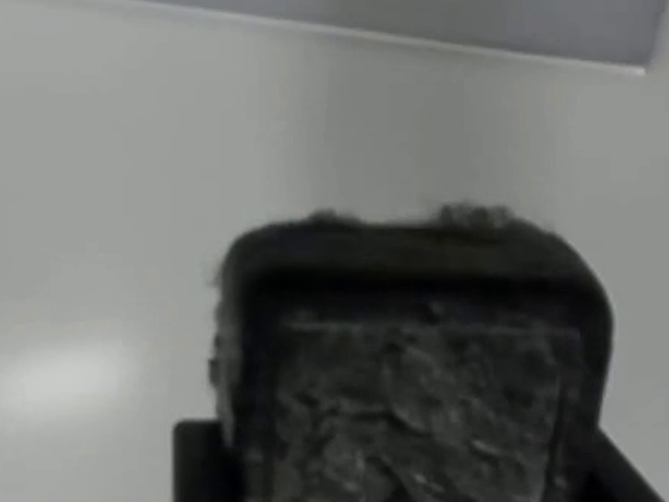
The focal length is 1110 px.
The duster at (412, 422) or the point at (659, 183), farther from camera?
the point at (659, 183)
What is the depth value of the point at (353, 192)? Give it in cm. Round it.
around 28 cm
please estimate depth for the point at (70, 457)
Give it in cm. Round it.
around 30 cm
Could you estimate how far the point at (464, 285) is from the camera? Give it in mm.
around 140 mm
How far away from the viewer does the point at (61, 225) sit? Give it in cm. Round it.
around 31 cm
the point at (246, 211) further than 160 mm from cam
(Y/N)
Y
